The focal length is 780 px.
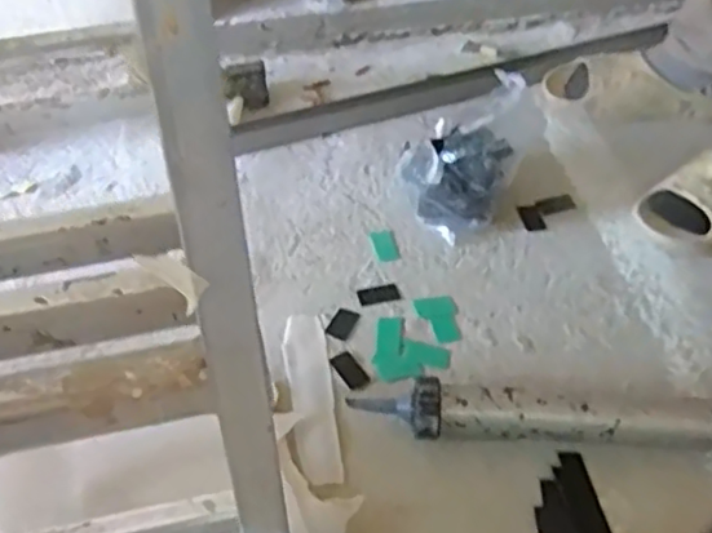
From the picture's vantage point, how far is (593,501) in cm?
83.7

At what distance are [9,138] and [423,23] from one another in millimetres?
703

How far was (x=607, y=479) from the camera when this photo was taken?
2.795ft

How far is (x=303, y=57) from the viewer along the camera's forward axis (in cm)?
133.0

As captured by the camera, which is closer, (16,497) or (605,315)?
(16,497)

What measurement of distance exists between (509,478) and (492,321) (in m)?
0.21

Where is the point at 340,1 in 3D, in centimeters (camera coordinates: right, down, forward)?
(-2.8, -43.9, 129.9)

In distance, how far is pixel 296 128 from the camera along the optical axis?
47.53 inches

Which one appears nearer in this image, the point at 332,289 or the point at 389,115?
the point at 332,289

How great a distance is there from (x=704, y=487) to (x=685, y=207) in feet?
1.24

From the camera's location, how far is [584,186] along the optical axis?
1.14 metres

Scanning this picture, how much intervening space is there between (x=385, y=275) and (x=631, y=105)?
50.6cm

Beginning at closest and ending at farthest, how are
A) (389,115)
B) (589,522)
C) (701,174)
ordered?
(589,522) < (701,174) < (389,115)

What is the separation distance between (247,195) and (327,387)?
332 millimetres

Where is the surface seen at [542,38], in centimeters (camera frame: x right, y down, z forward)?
(31.6, -39.3, 137.5)

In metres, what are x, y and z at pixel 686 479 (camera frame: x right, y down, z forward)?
(0.347, 0.225, 0.860)

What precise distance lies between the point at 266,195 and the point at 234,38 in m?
0.34

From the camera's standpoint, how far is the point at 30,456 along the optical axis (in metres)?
0.83

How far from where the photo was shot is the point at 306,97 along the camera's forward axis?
1.26 m

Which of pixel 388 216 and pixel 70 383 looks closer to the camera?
pixel 70 383

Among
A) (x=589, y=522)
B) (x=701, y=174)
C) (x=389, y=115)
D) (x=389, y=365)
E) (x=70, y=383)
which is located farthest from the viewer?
(x=389, y=115)

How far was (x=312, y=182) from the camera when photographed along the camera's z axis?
1132 millimetres

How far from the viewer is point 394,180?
1115 millimetres
